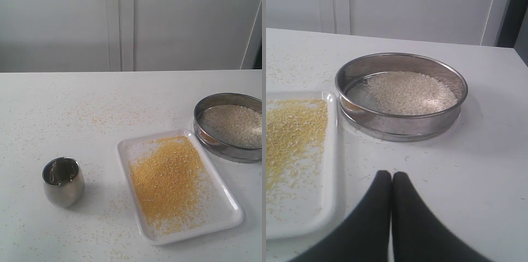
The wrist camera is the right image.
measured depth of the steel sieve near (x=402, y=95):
471 millimeters.
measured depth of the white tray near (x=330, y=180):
321 millimeters.
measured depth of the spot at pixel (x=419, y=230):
74 millimeters.
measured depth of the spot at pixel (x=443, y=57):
617 millimeters.
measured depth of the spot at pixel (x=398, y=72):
524 millimeters.
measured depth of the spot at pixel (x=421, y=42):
680 millimeters.
